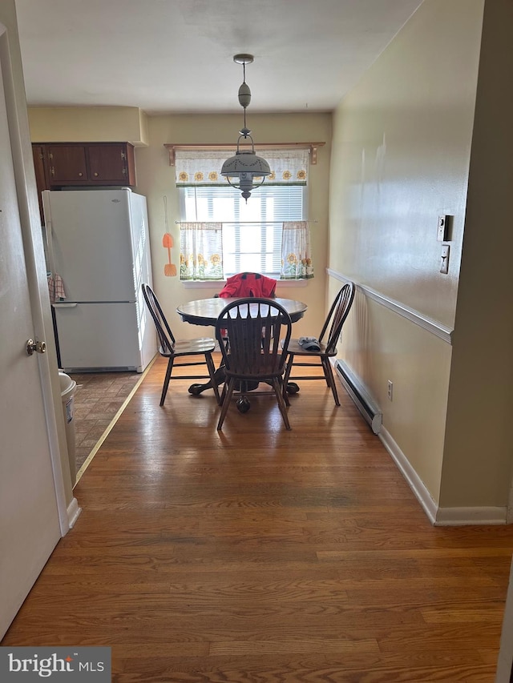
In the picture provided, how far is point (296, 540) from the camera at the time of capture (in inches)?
77.8

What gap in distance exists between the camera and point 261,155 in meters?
4.52

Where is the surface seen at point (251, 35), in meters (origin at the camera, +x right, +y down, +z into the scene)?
(-0.03, -1.76, 2.58)

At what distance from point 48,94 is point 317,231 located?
274 cm

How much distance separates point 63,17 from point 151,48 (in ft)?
1.88

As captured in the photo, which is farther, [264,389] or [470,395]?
[264,389]

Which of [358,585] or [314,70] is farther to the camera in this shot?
[314,70]

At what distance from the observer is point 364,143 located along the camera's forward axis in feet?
10.8

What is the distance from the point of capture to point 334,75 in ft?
10.9

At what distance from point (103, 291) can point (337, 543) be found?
3126mm

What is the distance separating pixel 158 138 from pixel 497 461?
415cm

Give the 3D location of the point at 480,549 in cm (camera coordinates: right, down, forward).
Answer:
(96, 90, 192)

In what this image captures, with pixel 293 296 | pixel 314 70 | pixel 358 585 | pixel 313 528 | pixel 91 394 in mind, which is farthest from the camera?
pixel 293 296

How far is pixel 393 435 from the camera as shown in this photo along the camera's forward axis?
271 cm

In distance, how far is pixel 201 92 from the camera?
12.1 ft

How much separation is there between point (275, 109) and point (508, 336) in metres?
3.39

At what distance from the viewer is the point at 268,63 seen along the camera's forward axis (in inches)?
120

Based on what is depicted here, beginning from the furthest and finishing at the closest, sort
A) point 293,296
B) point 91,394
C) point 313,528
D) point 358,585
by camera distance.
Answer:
point 293,296
point 91,394
point 313,528
point 358,585

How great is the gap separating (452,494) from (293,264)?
3132mm

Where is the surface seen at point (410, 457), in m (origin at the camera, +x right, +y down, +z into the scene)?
(0.84, 0.63, 2.43)

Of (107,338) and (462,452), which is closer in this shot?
(462,452)

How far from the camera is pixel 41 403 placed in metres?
1.86

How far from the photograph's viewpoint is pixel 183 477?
2488 millimetres
